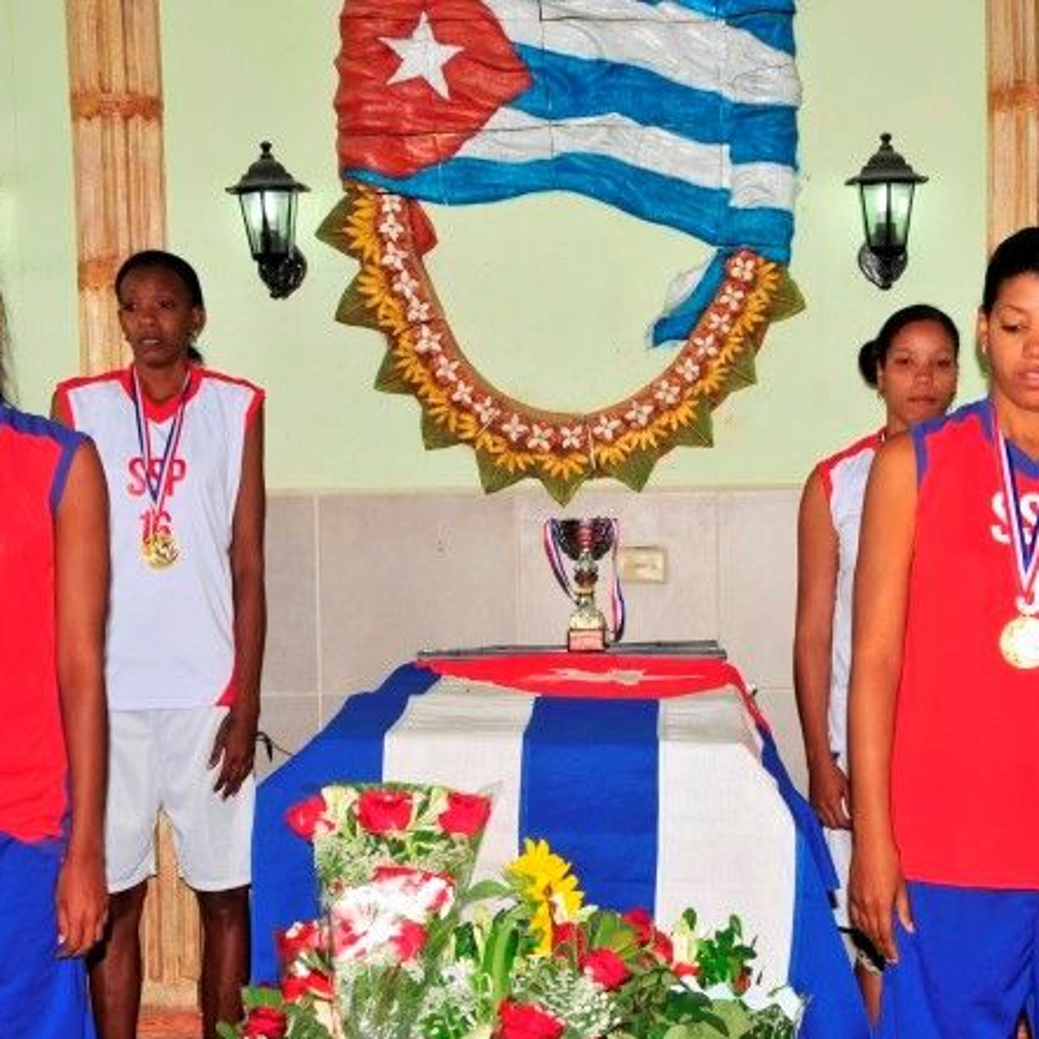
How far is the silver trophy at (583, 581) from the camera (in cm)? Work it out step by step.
Opposite edges: (579, 518), (589, 652)
Real size: about 31.8 cm
Size in the image = sqrt((589 - 579)^2 + (652 - 518)^2) = 134 px
Focal length: about 1730 px
Depth = focal length * real size / size in the image = 1730 * 31.8 / 134 = 410.6 cm
